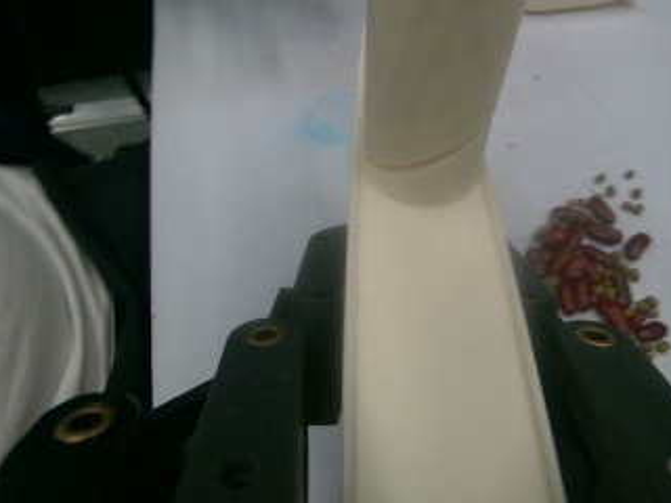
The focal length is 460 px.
**Question:** Could you estimate how far the point at x=588, y=355 is from the camera?
**Answer:** Maybe 0.065 m.

**Question:** Is the point at x=237, y=246 farther from the camera than the point at x=191, y=130, or is it the other way around?
**Answer:** The farther one is the point at x=191, y=130.

**Question:** Quick one: depth of the point at x=49, y=227?
**Answer:** It's roughly 0.248 m from the lens.

**Question:** camera to the point at x=504, y=453 distance pls
**Answer:** About 0.062 m.

**Question:** In this picture, how far from the camera is the point at x=558, y=223?
**Answer:** It's about 0.202 m away.

**Question:** Find out if the point at x=531, y=28 is farther than 0.2 m from the camera
**Answer:** Yep

**Question:** Give the 3D distance separating the point at x=49, y=227 and the point at x=558, y=223.
**Answer:** Roughly 0.255 m in a straight line.

**Question:** Give an estimate of the distance between the point at x=191, y=130 and the point at x=531, y=28.
**Answer:** 0.225 m or so.

